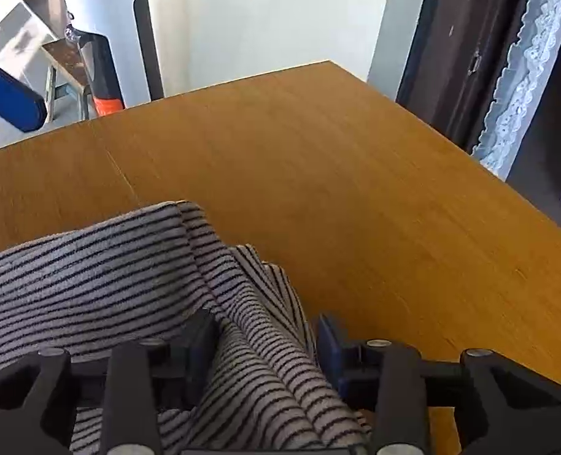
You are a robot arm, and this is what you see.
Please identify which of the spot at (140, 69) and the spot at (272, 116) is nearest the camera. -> the spot at (272, 116)
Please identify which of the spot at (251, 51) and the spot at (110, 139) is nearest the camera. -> the spot at (110, 139)
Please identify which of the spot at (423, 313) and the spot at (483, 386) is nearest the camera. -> the spot at (483, 386)
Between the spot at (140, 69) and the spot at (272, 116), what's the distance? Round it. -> 0.51 m
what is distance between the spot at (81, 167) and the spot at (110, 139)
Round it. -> 0.04 m
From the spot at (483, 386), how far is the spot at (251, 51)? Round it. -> 0.74 m
